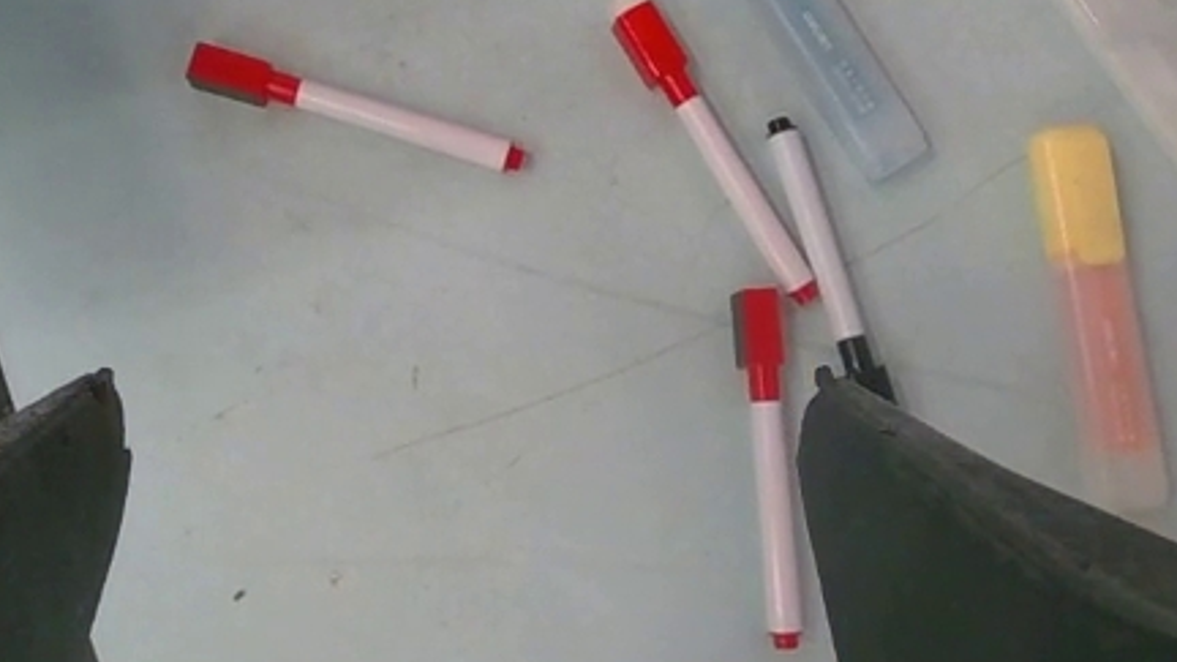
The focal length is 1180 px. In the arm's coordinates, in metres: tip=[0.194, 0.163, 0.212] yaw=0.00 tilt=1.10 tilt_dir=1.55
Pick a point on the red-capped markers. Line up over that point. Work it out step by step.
Red-capped markers: at (352, 110)
Where the gripper would land: (435, 463)
Offset right in the picture ~ -0.027 m
Offset up in the picture ~ 0.106 m
Picture right, in the arm's axes = (cos(yaw), sin(yaw)) = (cos(0.00), sin(0.00)) = (1.000, 0.000)
Picture up, in the arm's axes = (-sin(yaw), cos(yaw)) = (0.000, 1.000)
Move = offset right * picture right + offset up * picture up = -0.027 * (1.000, 0.000) + 0.106 * (0.000, 1.000) = (-0.027, 0.106) m
New position = tip + move = (0.194, 0.163) + (-0.027, 0.106) = (0.167, 0.269) m
Distance to move = sqrt((-0.027)**2 + 0.106**2) = 0.109 m
Lined up to begin with (within 0.02 m)? 0.109 >= 0.02, so no
